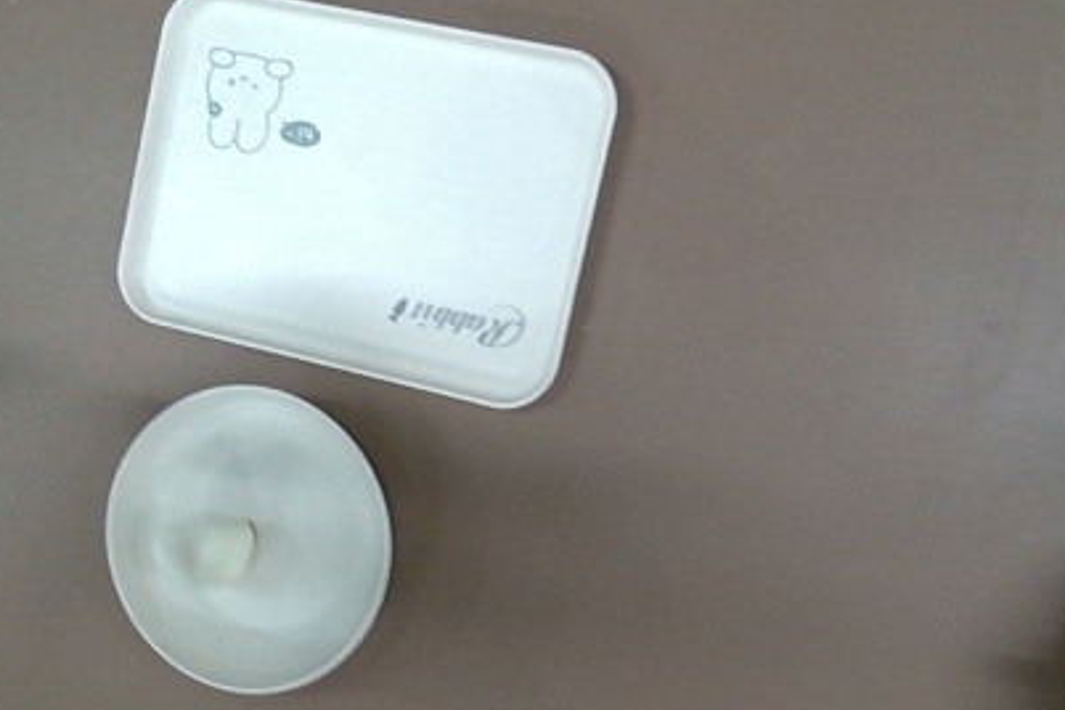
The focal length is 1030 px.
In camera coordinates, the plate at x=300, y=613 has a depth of twenty-six inches.
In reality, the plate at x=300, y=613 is eight inches wide.
